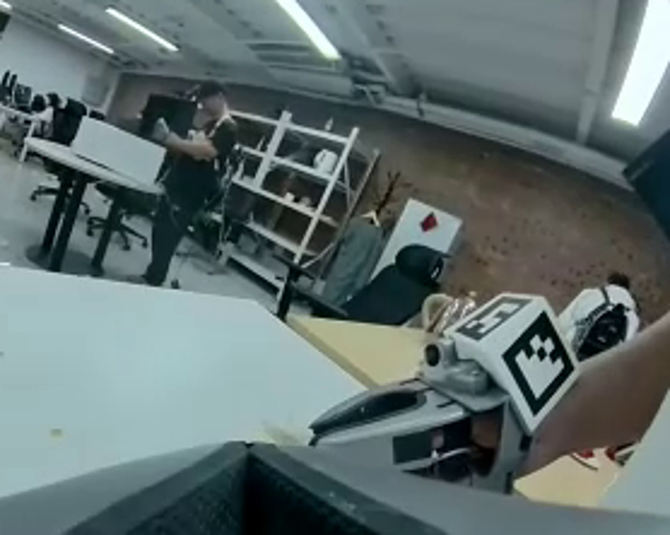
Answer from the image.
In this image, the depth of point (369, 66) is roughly 13 feet.
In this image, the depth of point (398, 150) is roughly 14 feet.
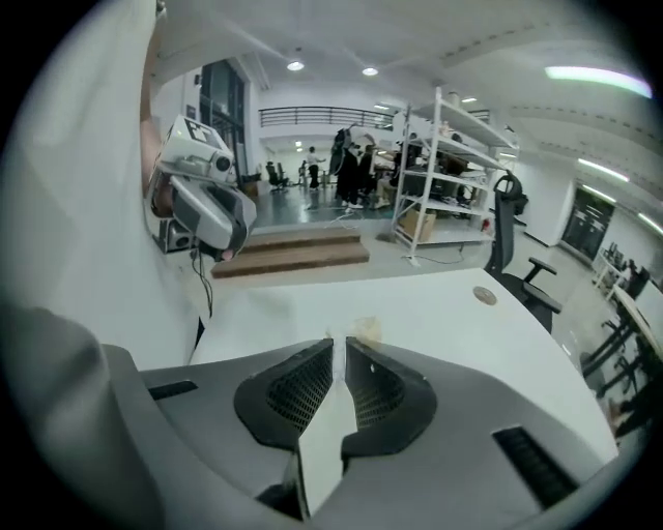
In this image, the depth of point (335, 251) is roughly 6 feet.
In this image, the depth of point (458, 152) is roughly 5 feet.
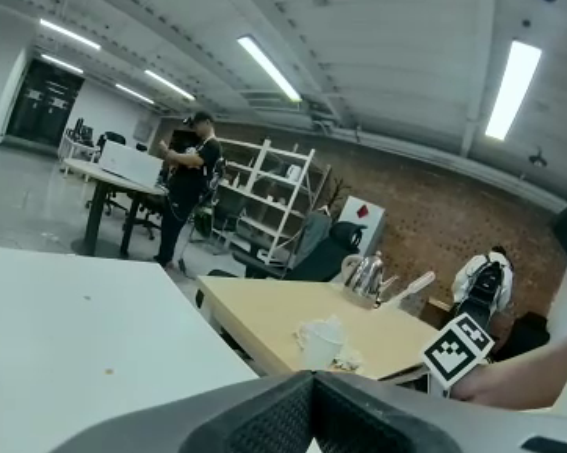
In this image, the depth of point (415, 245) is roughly 10 feet.
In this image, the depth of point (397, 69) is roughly 7 feet.
